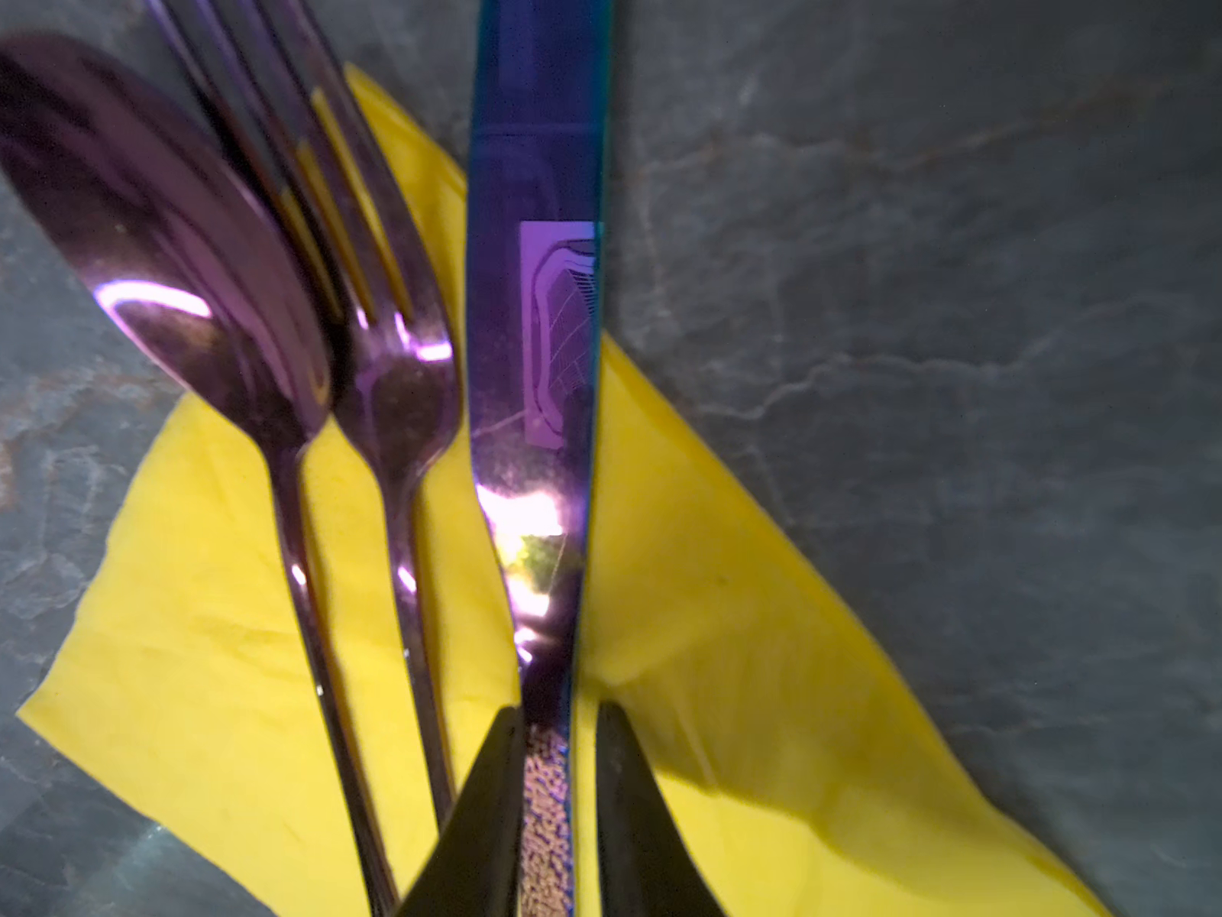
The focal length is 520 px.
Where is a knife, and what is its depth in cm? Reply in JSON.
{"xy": [538, 128], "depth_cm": 6.1}
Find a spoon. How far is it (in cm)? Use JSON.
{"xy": [141, 205], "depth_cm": 6.1}
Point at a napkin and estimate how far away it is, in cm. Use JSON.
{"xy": [834, 816], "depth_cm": 8.5}
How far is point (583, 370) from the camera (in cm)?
7.0
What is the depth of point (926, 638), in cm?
7.4
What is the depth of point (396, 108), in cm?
6.7
